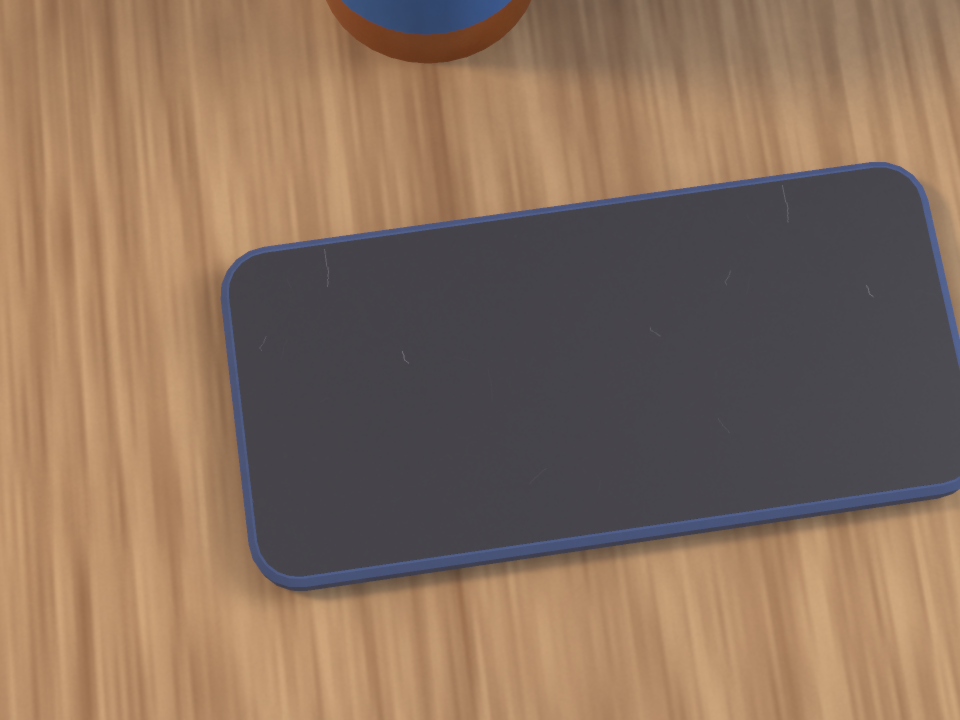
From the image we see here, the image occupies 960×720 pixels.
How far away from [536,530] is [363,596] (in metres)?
0.039

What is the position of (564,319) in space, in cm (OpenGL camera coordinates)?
(1.8, 0.9, -39.6)

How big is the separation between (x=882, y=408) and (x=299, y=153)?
13.9 centimetres

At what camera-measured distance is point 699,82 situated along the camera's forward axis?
1.377ft

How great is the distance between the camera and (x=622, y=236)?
15.79 inches

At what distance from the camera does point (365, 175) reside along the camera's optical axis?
41.4 cm

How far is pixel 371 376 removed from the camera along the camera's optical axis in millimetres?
393

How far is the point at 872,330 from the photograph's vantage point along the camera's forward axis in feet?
1.296

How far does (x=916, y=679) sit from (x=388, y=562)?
111 mm

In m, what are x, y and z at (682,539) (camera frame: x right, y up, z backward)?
(0.042, -0.038, -0.391)

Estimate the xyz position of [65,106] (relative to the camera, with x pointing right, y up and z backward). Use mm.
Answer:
(-93, 57, -419)

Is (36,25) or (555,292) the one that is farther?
(36,25)

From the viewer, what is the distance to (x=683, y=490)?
386 mm

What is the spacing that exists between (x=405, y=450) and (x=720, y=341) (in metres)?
0.070

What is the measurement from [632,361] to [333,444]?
0.214ft

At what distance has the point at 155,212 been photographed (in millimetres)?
412

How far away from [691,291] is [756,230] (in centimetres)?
2.0

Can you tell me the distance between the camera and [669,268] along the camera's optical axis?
0.399m

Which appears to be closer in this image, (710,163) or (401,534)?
(401,534)

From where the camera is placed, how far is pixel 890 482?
0.386m
